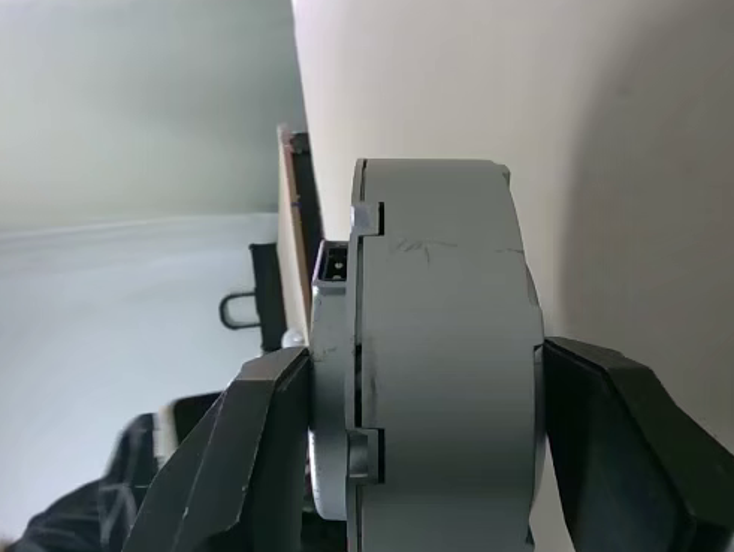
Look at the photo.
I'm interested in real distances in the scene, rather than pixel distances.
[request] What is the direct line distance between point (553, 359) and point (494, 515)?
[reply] My estimate is 2.5cm.
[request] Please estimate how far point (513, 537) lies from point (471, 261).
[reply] Looks like 4.2cm.
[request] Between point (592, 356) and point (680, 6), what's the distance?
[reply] Just about 6.5cm.
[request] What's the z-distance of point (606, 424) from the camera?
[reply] Depth: 7.6cm.
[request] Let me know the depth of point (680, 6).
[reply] Its depth is about 10.4cm.
